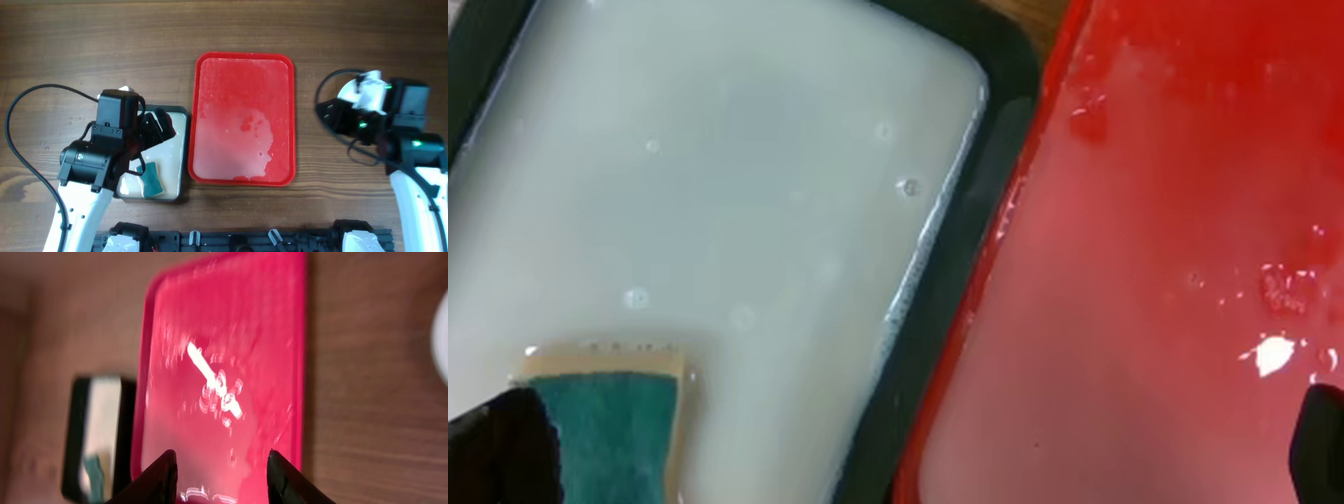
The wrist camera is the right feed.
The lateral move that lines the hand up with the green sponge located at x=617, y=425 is 0.107 metres to the left.
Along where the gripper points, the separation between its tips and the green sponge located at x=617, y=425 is 0.119 metres.
